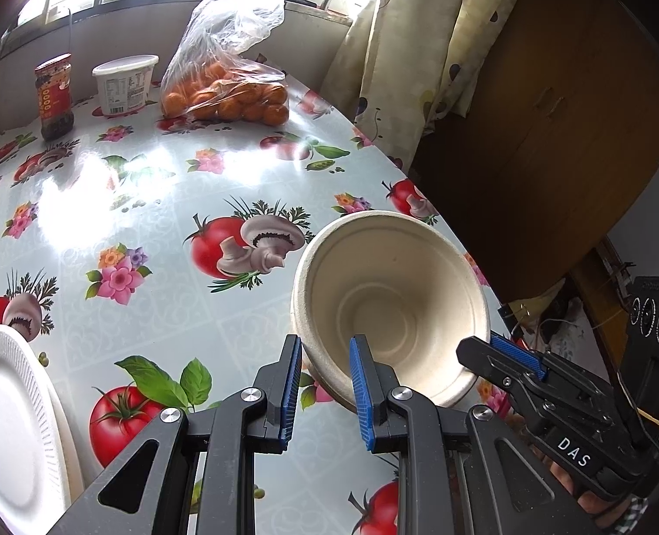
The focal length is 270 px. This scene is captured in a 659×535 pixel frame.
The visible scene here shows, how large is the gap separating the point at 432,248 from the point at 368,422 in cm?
14.2

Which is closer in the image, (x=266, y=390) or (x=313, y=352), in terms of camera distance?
(x=266, y=390)

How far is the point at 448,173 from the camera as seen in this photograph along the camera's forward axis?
879 mm

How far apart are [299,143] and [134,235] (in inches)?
10.15

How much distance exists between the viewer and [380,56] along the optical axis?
409 mm

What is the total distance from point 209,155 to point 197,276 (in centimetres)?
17.2

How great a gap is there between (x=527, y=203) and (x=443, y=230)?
65.5 centimetres

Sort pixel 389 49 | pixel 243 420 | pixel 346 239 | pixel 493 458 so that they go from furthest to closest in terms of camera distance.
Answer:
pixel 389 49 → pixel 346 239 → pixel 243 420 → pixel 493 458

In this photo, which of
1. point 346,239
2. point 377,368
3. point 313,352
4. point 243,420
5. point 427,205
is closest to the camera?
point 243,420

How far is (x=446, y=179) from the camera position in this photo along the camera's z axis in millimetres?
894

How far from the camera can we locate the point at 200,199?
0.23 m

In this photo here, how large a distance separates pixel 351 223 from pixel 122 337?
0.17m

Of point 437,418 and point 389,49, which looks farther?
point 389,49

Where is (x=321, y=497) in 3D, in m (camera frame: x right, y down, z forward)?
(-0.004, 0.144, 0.122)

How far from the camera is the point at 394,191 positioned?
0.35 m

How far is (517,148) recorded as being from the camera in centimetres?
65.8

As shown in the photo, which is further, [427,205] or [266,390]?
[427,205]

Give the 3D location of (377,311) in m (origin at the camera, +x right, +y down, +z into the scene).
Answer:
(0.035, 0.032, 0.191)

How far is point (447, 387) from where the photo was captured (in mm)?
140

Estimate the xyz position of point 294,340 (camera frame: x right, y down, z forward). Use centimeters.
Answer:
(-1.5, 3.2, 11.5)

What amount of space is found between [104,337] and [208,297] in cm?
8.6

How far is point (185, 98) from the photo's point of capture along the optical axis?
288 millimetres

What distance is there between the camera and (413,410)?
0.07 meters
